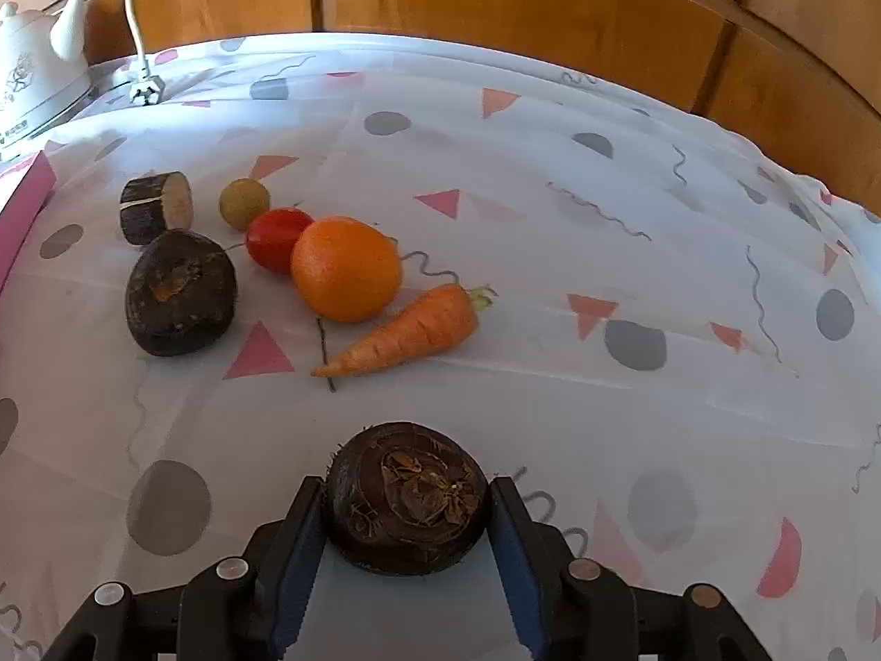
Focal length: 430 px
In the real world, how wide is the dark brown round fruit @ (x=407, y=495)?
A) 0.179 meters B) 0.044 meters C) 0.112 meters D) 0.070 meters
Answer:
B
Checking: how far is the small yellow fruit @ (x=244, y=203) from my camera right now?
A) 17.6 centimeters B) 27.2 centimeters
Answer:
A
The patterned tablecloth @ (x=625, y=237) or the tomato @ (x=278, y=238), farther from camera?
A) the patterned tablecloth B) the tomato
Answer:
A
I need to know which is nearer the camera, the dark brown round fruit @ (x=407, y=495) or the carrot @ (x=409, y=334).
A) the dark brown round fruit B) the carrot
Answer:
A
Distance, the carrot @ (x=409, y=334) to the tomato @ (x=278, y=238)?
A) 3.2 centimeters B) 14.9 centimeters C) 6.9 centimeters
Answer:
C
